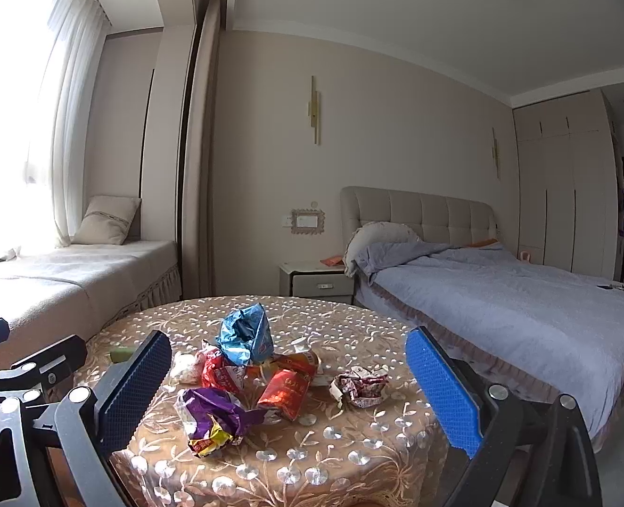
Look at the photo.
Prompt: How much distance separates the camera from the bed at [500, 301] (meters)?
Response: 1.019 meters.

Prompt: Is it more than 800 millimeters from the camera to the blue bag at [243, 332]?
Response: No.

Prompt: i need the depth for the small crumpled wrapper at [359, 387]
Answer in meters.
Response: 0.362 meters.

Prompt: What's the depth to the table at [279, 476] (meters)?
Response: 0.231 meters.

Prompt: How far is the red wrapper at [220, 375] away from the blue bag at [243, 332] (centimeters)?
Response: 6.9 centimeters.

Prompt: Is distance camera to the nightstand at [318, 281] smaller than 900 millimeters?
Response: No.

